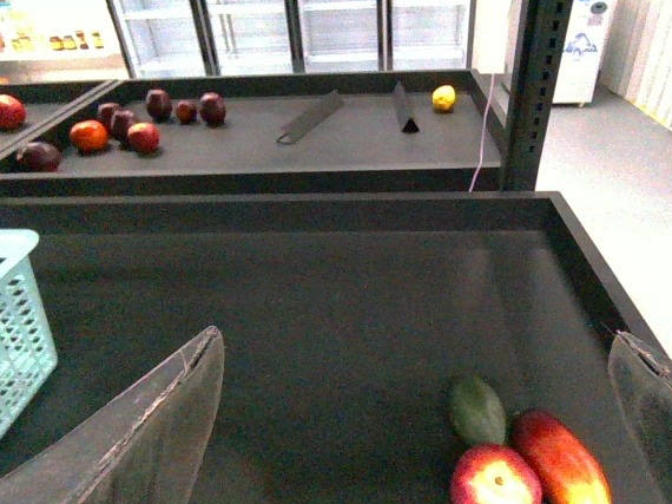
Q1. Suppose the red fruit located at (143, 135) got nudged directly away from the apple located at (493, 484). Would it move to the left or right in the image?
A1. left

Q2. To move the green fruit located at (478, 416) toward the frame edge it is already nearest, should the wrist yaw right or left?
A2. left

Q3. Viewing this image upside down (turned, not mirrored), which side of the apple located at (493, 484) is the red fruit located at (143, 135) on, right or left?
A3. right

Q4. Would you need to subtract from the yellow fruit located at (443, 97)'s x-coordinate to reach the centre's x?
A4. yes

Q5. Which half of the photo could you skip when looking for the green fruit located at (478, 416), left or right?
A5. left

Q6. If a marble started at the yellow fruit located at (443, 97) and rolled straight toward the right edge of the photo, would it cross the photo's centre line?
A6. no

